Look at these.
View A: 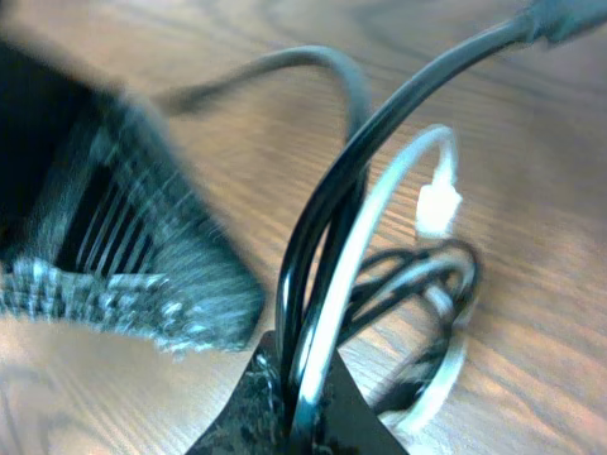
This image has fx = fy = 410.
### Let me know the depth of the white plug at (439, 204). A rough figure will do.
29 cm

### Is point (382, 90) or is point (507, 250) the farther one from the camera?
point (382, 90)

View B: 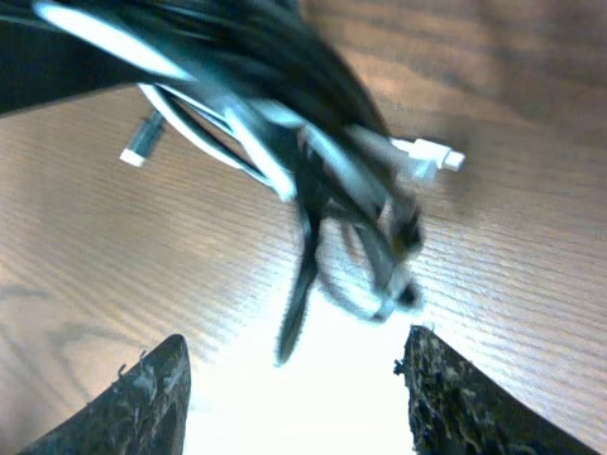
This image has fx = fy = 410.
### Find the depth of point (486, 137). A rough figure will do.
19 cm

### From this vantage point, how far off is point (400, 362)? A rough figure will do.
21 cm

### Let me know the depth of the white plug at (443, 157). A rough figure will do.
20 cm

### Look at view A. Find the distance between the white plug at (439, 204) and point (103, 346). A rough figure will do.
33 cm

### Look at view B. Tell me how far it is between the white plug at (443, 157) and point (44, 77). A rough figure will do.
17 cm

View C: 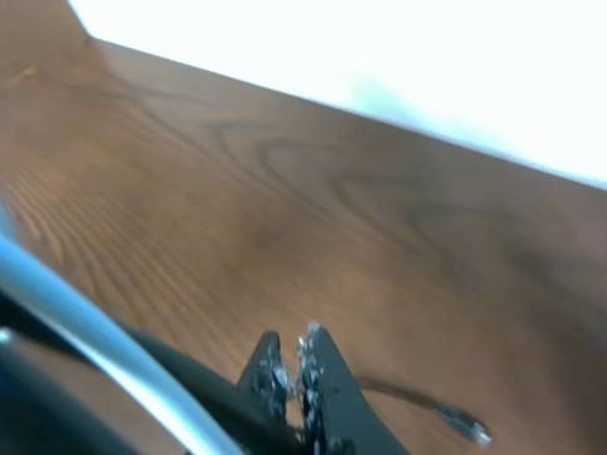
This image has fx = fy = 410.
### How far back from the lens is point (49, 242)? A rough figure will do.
48 cm

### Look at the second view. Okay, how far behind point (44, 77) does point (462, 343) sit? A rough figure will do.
13 cm

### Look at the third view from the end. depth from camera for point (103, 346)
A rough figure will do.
38 cm

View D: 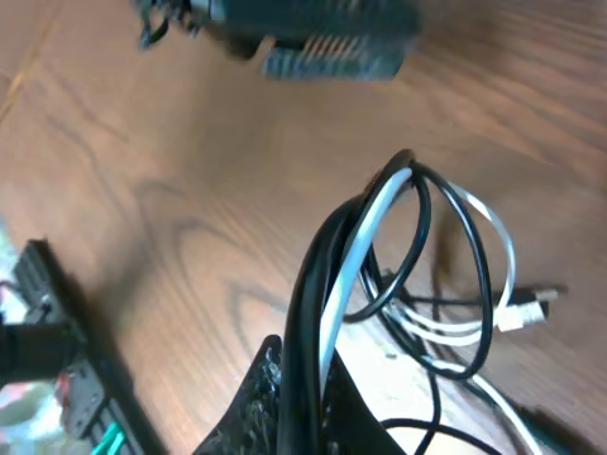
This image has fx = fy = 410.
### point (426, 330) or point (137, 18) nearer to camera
point (426, 330)

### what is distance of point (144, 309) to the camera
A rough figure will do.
44 cm

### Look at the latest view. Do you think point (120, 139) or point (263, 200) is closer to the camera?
point (263, 200)

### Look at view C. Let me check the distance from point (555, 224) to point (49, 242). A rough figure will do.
54 cm

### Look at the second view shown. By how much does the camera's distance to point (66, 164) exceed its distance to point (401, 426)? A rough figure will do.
9 cm

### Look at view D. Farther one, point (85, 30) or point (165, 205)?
point (85, 30)

